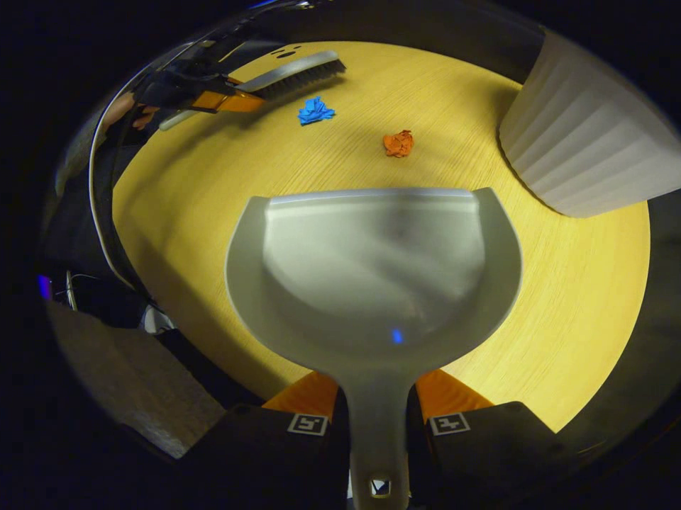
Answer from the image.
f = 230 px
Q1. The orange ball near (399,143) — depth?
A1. 21.2 centimeters.

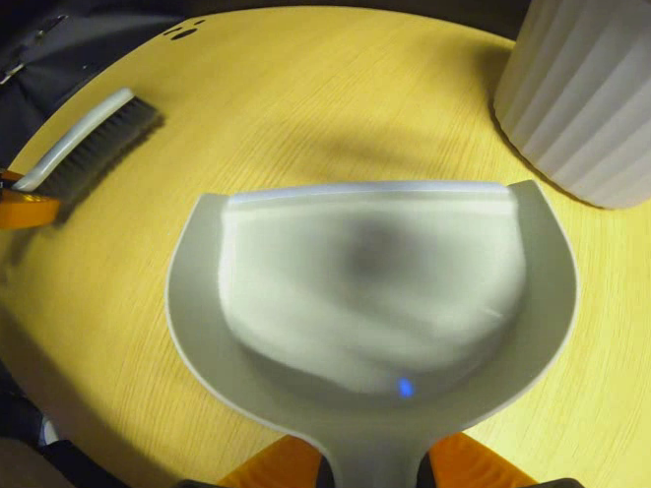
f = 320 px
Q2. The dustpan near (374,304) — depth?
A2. 16.8 centimeters.

